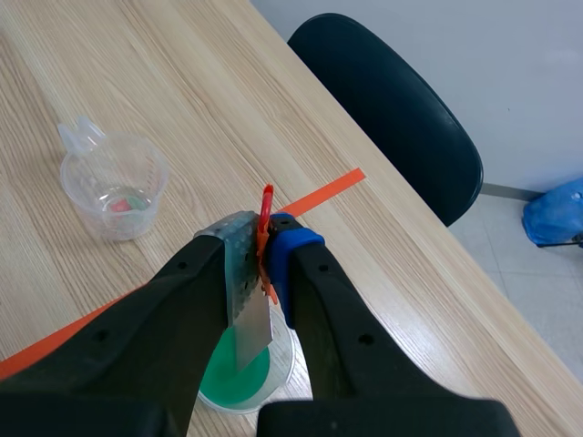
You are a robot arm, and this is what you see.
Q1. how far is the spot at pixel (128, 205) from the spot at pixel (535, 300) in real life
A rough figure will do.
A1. Around 1.69 meters

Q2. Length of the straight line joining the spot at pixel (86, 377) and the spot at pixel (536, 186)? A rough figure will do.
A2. Around 2.00 meters

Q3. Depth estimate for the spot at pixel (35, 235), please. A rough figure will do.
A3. Around 0.37 meters

